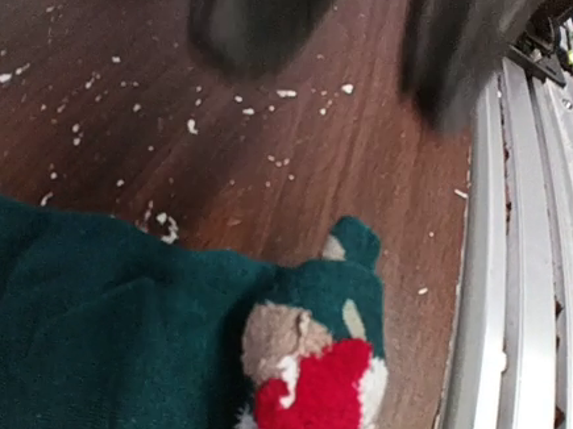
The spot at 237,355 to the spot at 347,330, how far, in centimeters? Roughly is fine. Measured in 3D, the distance from the spot at 237,355 to the spot at 347,330 is 3 cm.
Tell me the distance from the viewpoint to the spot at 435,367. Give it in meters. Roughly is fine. Looking through the camera, the spot at 435,367 is about 0.13 m away.
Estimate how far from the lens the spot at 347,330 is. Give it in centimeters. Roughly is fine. The spot at 347,330 appears at a camera distance of 9 cm.
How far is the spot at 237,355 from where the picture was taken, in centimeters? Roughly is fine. The spot at 237,355 lies at roughly 11 cm from the camera.
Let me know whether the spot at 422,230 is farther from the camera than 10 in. No
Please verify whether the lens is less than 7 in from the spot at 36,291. Yes
